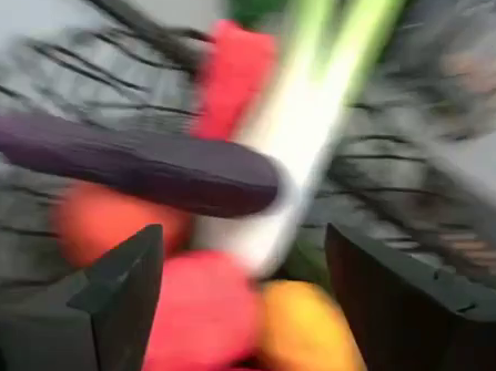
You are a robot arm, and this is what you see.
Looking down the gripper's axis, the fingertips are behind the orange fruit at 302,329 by 59 mm.
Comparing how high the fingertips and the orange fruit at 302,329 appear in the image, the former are higher.
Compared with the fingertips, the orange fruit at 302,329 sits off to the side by 41 mm to the right.
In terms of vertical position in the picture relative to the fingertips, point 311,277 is further down.
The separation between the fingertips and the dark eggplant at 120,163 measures 87 mm.
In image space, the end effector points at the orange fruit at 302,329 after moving down.
